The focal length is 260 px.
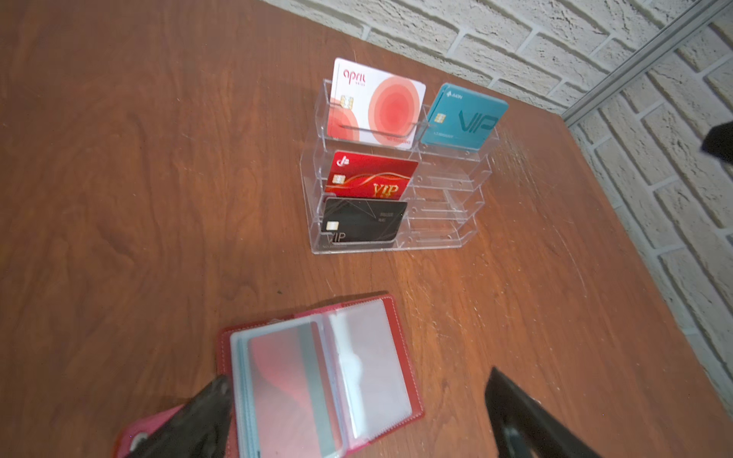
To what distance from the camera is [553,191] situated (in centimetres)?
50.8

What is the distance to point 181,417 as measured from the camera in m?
0.07

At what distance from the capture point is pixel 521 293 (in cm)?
35.0

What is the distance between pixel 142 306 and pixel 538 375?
15.87 inches

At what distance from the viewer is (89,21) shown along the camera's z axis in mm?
247

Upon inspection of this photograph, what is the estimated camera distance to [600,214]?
0.56m

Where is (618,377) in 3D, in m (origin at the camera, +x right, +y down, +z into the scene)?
(0.375, 0.187, 0.369)

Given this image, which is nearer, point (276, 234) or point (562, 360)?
point (276, 234)

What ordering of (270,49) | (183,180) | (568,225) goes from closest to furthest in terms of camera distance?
(183,180), (270,49), (568,225)

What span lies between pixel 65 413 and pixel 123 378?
1.08 inches

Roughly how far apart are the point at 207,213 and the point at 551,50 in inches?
27.42

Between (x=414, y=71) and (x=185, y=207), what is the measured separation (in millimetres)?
434

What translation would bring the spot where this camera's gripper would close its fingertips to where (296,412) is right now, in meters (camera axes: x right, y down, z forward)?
(-0.043, 0.062, 0.084)

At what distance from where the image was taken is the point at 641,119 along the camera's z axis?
57.5cm

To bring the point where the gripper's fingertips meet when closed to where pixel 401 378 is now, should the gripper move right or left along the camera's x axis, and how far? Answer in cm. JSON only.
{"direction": "right", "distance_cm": 3.7}

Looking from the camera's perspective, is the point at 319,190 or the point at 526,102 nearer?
the point at 319,190

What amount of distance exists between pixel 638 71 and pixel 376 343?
2.667 feet

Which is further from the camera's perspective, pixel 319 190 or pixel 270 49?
pixel 270 49

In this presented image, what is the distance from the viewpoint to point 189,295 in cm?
19.4

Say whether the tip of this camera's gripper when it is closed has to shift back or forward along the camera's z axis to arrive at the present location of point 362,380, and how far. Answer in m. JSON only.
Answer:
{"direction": "forward", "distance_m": 0.115}

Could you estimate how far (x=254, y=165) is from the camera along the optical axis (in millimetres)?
258

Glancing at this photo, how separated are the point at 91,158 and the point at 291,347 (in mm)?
211

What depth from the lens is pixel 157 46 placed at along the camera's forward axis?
0.874ft

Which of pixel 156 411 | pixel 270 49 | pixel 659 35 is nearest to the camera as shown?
pixel 156 411

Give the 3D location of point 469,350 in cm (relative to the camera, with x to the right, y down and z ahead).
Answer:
(11.9, 11.4, 27.8)

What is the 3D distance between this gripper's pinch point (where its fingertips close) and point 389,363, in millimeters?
143

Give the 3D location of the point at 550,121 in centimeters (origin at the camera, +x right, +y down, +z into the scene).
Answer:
(48.5, -27.9, 64.8)
